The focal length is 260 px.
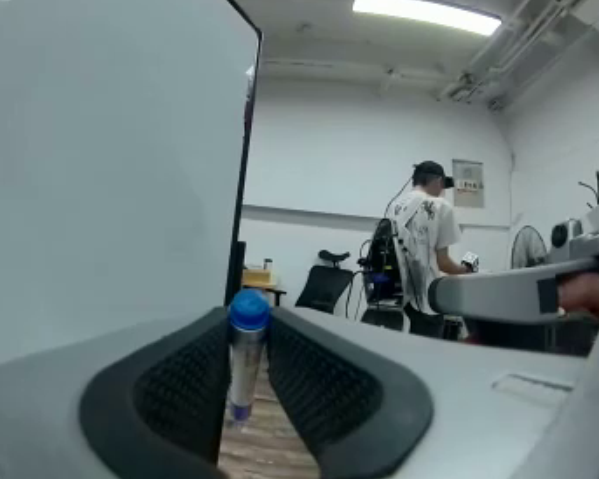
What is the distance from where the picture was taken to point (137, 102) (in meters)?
0.312

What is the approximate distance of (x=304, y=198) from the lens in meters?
2.931

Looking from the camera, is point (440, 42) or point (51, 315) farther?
point (440, 42)

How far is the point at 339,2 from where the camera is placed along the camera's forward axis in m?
1.773

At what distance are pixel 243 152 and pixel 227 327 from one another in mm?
536

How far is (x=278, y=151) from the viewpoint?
2884 millimetres

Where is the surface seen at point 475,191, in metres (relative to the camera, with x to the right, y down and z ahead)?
(2.195, -0.499, 3.041)

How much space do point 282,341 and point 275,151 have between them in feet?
9.760

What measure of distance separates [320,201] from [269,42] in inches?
75.40

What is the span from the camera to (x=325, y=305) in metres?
2.517

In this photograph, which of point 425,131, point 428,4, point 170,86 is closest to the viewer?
point 170,86

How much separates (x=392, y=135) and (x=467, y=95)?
1.215m

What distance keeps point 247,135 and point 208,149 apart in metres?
0.141

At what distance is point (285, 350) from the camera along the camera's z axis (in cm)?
10.4

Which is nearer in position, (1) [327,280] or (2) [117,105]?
(2) [117,105]

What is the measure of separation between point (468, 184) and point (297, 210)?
213.3 centimetres

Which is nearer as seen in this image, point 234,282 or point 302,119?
point 234,282

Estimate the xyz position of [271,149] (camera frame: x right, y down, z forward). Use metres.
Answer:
(-0.302, -1.022, 2.878)

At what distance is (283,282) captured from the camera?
2.978 m

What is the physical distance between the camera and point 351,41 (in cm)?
240.0

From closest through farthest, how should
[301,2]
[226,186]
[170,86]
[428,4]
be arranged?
[170,86], [226,186], [428,4], [301,2]

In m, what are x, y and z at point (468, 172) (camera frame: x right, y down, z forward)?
(2.121, -0.736, 3.026)

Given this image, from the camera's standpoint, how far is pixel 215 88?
0.460 meters
